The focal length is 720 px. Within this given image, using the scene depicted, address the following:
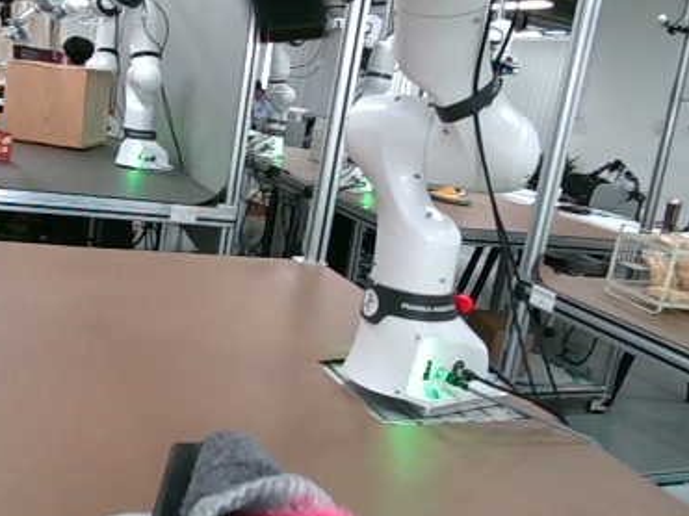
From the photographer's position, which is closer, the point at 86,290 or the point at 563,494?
the point at 563,494

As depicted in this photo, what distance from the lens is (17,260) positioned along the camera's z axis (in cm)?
128.9

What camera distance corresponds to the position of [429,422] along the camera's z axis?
0.950 meters

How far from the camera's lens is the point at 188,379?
929mm

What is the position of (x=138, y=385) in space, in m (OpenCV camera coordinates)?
(-0.256, 0.158, 0.879)

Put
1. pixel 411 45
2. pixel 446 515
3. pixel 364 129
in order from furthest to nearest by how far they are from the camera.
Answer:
pixel 364 129, pixel 411 45, pixel 446 515

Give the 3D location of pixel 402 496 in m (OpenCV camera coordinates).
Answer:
(0.056, 0.241, 0.758)

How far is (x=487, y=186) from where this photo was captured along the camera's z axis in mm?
962

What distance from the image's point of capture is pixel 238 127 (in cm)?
237.5

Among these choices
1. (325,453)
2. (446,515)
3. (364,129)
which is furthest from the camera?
(364,129)

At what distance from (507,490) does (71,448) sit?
1.520ft

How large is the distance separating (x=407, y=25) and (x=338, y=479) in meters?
0.523

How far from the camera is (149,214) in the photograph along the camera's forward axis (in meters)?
2.150

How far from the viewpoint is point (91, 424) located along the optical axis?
0.764 m

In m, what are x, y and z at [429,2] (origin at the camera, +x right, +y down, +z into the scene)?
(0.097, -0.292, 0.824)

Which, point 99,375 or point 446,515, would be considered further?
point 99,375

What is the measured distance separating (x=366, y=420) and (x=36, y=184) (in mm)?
1549

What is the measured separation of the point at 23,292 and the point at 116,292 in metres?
0.157

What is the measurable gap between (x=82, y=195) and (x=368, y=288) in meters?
1.333

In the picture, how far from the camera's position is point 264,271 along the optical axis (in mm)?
1555

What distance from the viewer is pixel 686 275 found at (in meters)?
1.945

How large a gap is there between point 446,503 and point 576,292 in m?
1.256
